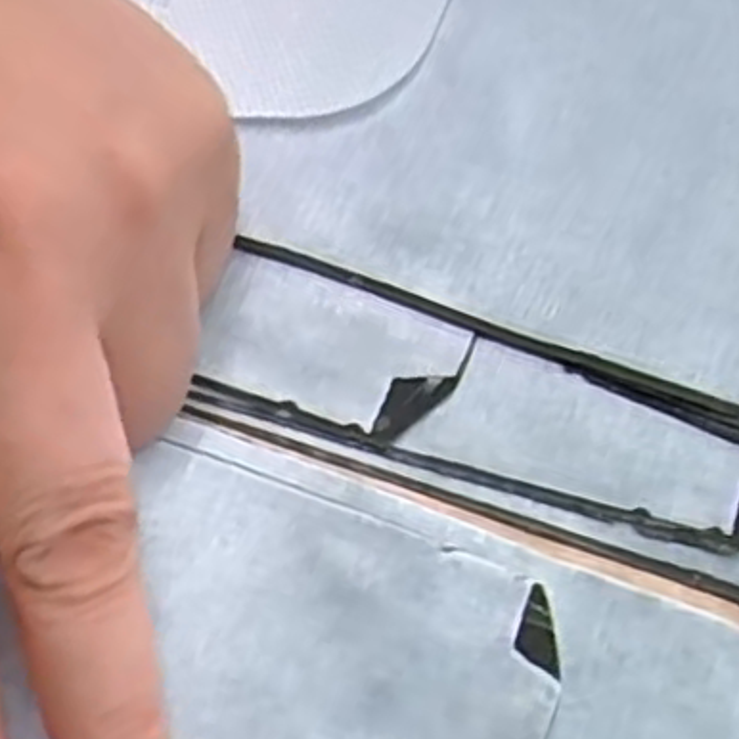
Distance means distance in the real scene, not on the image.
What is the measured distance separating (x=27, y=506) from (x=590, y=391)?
0.096m

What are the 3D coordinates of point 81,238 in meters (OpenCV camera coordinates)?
(-0.040, -0.018, 0.162)

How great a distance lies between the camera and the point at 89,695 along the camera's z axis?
16.3 centimetres

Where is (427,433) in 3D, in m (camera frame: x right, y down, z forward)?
(0.010, 0.011, 0.203)

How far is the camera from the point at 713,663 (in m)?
0.188

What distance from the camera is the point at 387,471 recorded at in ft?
0.664

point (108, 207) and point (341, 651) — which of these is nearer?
point (108, 207)

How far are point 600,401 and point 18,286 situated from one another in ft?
0.327

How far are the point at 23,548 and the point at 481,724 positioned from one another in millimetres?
75

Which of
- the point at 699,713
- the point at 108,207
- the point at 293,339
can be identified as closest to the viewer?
the point at 108,207

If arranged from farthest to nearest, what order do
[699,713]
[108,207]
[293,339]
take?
1. [293,339]
2. [699,713]
3. [108,207]

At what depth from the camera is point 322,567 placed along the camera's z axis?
0.192 meters

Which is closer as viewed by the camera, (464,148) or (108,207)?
(108,207)

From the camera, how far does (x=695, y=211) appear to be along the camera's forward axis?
20.9 cm

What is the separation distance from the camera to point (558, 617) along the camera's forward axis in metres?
0.190

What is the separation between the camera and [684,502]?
19.6 cm

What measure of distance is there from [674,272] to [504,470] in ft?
0.151

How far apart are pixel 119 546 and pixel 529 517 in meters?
0.071

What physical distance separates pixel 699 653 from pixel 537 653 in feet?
0.087

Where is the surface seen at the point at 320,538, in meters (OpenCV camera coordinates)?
(-0.008, 0.028, 0.194)

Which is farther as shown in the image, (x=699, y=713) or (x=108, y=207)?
(x=699, y=713)

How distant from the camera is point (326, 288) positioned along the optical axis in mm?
211

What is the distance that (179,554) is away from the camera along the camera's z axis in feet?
0.636
